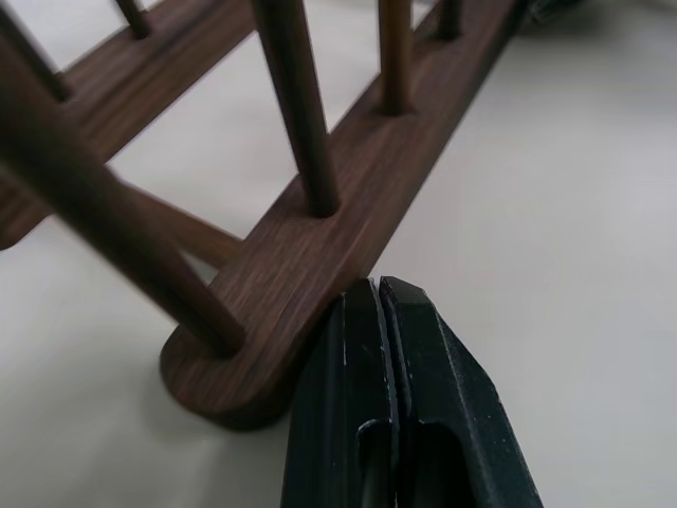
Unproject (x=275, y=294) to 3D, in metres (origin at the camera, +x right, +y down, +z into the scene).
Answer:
(-0.013, 0.008, 0.085)

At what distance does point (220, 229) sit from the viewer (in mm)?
111

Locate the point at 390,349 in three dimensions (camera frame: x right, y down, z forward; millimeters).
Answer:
(8, 15, 66)

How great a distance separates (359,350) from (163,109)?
0.128m

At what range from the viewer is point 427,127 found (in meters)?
0.110

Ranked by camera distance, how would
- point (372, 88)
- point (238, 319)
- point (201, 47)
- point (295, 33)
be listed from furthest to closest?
point (201, 47) → point (372, 88) → point (238, 319) → point (295, 33)

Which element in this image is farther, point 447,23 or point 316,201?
point 447,23

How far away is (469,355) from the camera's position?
2.74 inches

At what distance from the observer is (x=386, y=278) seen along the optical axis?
0.087 metres

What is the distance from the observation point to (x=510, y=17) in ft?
0.467

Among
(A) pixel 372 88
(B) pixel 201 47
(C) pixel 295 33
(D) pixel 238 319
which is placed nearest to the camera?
(C) pixel 295 33

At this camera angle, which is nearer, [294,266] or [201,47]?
[294,266]

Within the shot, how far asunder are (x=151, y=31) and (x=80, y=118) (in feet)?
0.161

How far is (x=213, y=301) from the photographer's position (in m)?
0.071

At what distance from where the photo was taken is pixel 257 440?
86mm

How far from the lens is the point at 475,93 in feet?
0.437

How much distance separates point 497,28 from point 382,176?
0.075 metres

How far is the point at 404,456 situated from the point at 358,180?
0.207 ft

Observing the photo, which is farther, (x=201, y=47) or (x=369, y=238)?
(x=201, y=47)

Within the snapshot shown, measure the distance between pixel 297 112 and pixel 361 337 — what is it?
4.0cm

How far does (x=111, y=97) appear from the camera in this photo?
0.498 ft

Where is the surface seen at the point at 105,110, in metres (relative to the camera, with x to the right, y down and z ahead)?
(-0.084, -0.054, 0.150)

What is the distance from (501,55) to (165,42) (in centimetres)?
12.9
